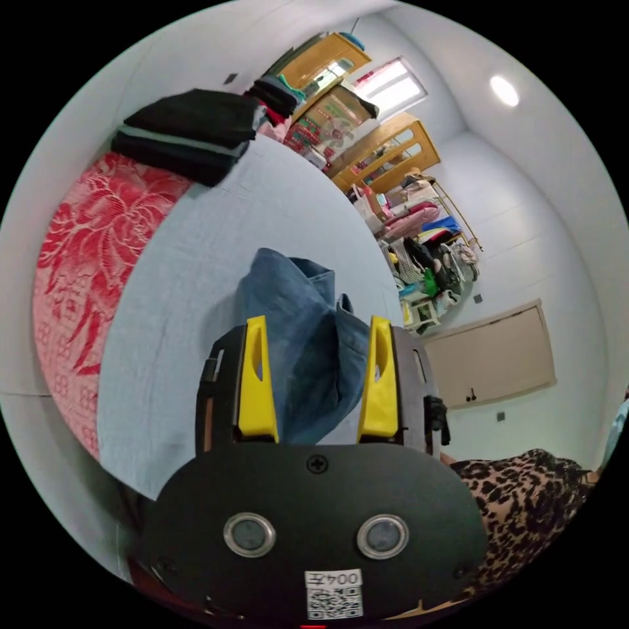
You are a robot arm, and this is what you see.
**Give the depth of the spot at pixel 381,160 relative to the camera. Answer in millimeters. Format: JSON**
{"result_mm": 2581}

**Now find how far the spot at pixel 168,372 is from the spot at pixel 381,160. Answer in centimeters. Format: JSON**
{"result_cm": 412.9}

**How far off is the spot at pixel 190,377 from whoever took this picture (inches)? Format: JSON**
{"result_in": 9.4}

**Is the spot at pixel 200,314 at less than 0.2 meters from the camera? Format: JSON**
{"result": false}

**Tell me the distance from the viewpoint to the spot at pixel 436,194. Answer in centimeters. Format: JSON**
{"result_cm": 213.3}

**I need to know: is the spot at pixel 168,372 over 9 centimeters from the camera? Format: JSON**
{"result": true}

